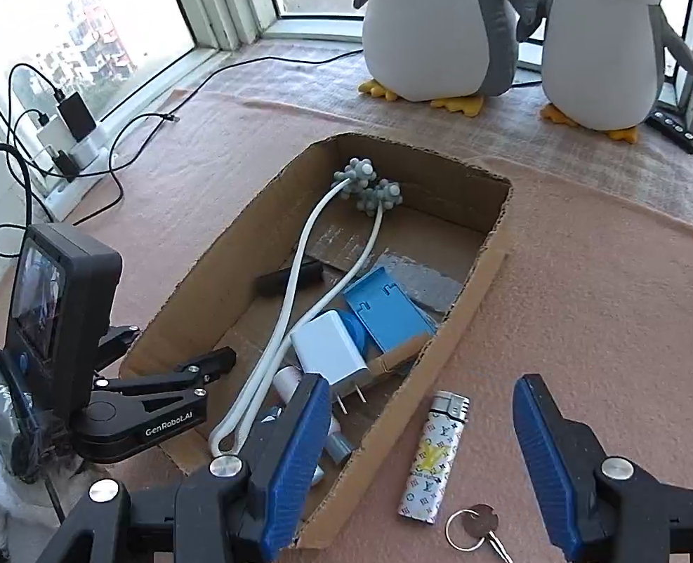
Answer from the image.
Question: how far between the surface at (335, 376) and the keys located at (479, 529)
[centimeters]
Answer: Roughly 12.1 centimeters

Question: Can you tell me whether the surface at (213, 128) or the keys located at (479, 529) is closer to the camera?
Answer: The keys located at (479, 529)

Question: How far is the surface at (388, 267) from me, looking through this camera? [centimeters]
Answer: Roughly 31.9 centimeters

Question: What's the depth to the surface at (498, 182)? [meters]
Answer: Roughly 0.266 meters

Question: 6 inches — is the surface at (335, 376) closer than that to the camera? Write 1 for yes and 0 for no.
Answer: 0

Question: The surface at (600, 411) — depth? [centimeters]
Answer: Roughly 22.6 centimeters

